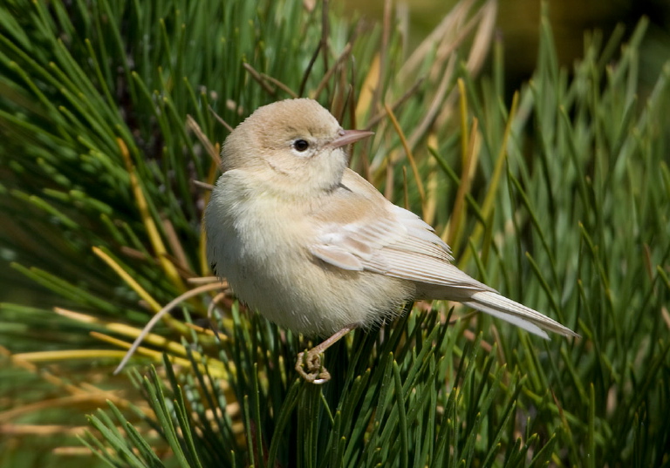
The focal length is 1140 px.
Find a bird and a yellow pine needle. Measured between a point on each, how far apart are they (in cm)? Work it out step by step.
Bird: at (327, 236), depth ≈ 33.5 cm
Yellow pine needle: at (494, 180), depth ≈ 31.1 cm
Offset in the image plane ≈ 4.8 cm
Depth offset = 33.5 - 31.1 = 2.4 cm
Total distance = sqrt(offset in the image plane^2 + depth offset^2) = sqrt(4.8^2 + 2.4^2) = 5.4 cm
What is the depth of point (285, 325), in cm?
31.0
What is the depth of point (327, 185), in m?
0.349
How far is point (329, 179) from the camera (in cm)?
34.8
